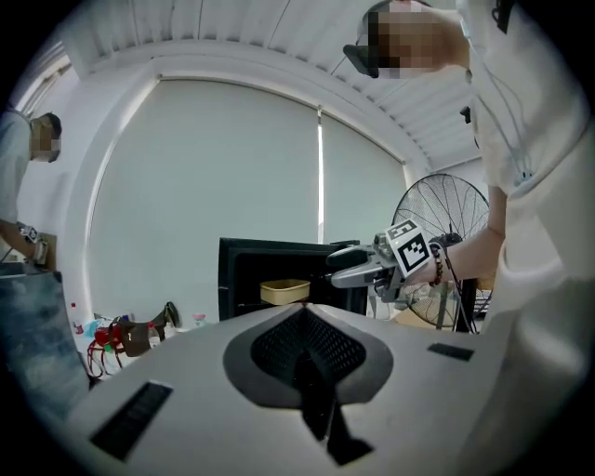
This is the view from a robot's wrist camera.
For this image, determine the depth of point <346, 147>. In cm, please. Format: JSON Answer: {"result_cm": 131.5}
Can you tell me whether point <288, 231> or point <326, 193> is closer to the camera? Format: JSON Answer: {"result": "point <288, 231>"}
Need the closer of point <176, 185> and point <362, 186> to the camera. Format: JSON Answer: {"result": "point <176, 185>"}
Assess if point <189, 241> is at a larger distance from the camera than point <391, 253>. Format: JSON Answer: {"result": true}
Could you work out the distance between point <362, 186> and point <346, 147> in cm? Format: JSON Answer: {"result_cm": 45.9}
